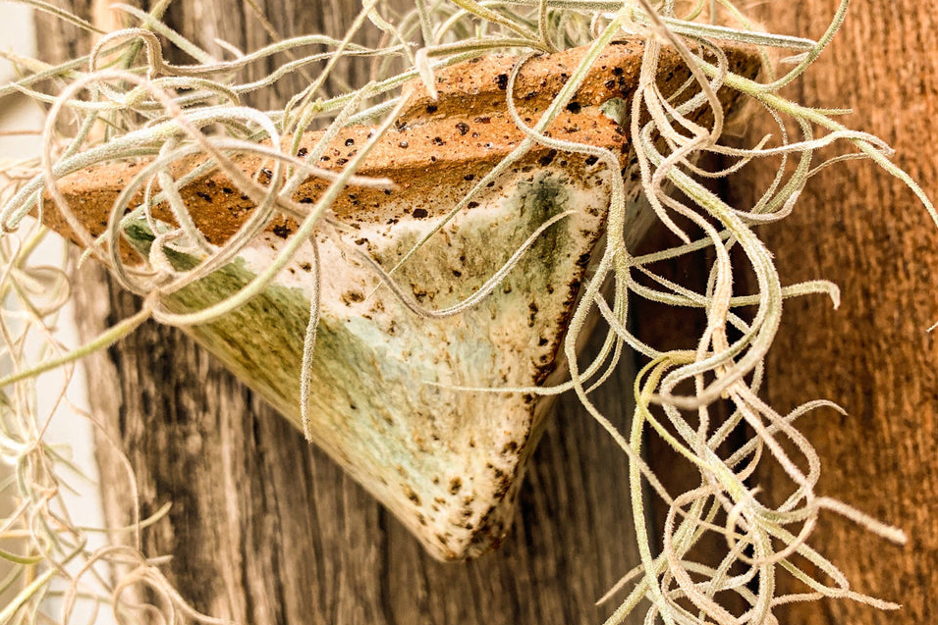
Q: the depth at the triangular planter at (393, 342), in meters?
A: 0.16
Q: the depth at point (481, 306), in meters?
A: 0.16
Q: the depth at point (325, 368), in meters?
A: 0.17
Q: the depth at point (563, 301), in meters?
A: 0.15
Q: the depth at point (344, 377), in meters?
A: 0.17
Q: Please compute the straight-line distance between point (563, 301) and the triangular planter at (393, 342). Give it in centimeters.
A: 3
